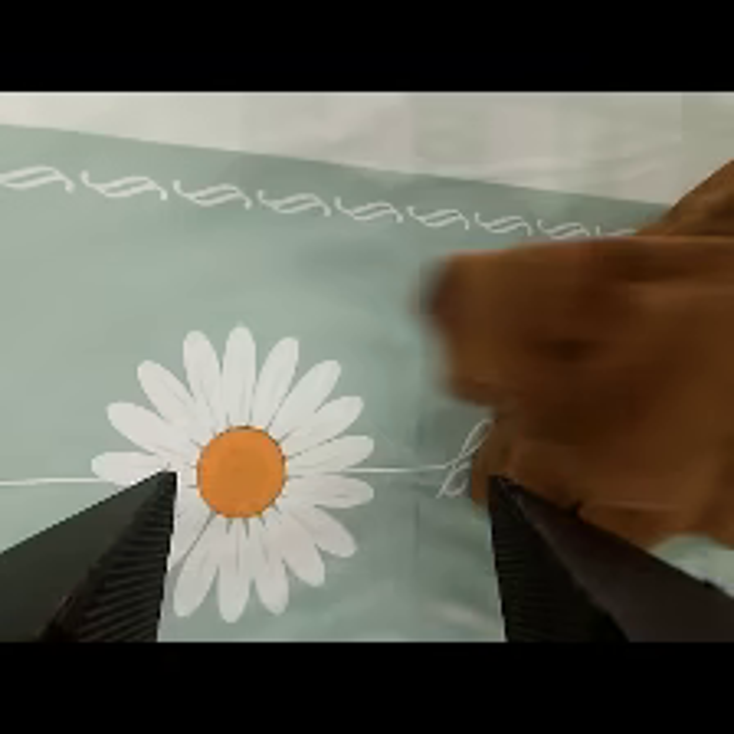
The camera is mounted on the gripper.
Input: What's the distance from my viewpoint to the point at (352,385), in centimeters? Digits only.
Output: 33.9
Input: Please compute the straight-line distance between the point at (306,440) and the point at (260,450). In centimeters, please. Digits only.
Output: 2.0
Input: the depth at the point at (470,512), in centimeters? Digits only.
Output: 36.4
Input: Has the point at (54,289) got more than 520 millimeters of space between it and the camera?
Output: No.
